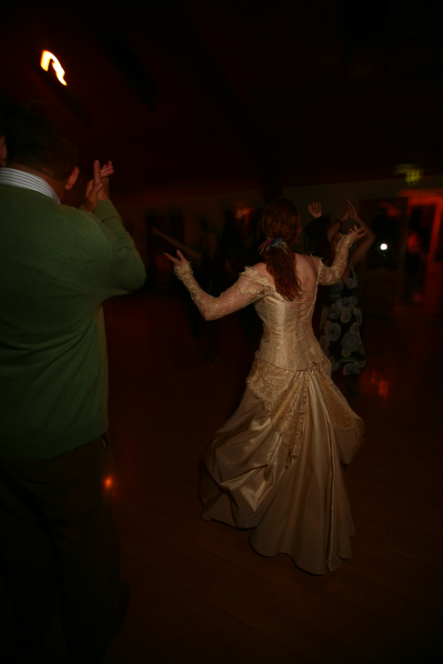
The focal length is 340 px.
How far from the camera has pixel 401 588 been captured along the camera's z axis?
5.09ft

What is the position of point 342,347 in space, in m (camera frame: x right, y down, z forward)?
(1.17, 0.15, 3.29)

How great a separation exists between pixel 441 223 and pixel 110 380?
7.21 metres

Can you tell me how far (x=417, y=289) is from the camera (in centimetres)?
747

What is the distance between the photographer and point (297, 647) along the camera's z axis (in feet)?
4.39

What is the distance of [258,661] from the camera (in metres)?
1.29

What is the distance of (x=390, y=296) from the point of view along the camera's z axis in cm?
763

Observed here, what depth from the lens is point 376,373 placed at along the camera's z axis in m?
4.17

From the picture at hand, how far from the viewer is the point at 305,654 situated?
4.32ft

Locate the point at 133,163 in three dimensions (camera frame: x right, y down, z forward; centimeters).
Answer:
(-211, -403, 815)

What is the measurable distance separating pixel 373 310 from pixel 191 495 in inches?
267

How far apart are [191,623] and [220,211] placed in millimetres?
8721

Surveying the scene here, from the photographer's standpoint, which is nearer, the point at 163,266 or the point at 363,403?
the point at 363,403

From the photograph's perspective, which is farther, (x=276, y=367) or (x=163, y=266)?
(x=163, y=266)

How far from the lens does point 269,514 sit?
167 cm

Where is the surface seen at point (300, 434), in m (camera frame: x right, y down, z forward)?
(0.38, 0.49, 1.62)

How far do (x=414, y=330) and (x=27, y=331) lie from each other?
6.85 meters

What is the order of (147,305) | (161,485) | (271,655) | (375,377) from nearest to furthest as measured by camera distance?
1. (271,655)
2. (161,485)
3. (375,377)
4. (147,305)

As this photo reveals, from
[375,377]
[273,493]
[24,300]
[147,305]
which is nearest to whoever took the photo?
[24,300]

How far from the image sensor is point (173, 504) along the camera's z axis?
2.08 m

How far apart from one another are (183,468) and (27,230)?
2.01 metres

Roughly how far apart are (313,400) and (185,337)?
14.3ft

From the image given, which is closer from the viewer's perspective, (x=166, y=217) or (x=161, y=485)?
(x=161, y=485)
